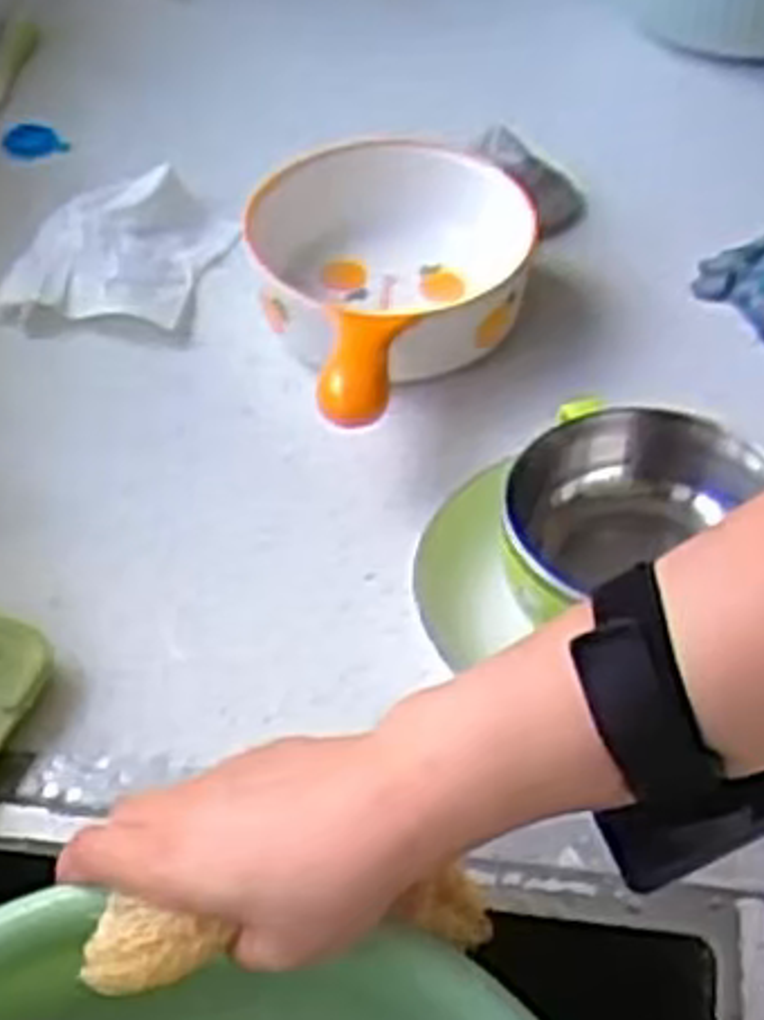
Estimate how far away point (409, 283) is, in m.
0.74
